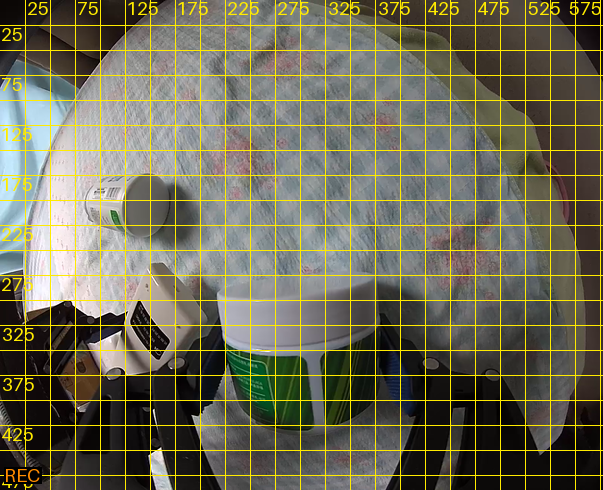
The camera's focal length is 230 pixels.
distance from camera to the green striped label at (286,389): 7.5 cm.
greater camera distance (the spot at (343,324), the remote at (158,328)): The remote at (158,328).
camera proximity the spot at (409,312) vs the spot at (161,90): The spot at (409,312).
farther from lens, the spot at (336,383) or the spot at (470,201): The spot at (470,201).
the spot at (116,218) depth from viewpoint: 14.4 cm.
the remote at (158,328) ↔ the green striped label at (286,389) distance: 11.0 cm.
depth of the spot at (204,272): 17.5 cm.
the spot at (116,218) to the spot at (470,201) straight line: 26.6 cm.
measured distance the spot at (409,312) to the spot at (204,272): 15.5 cm.
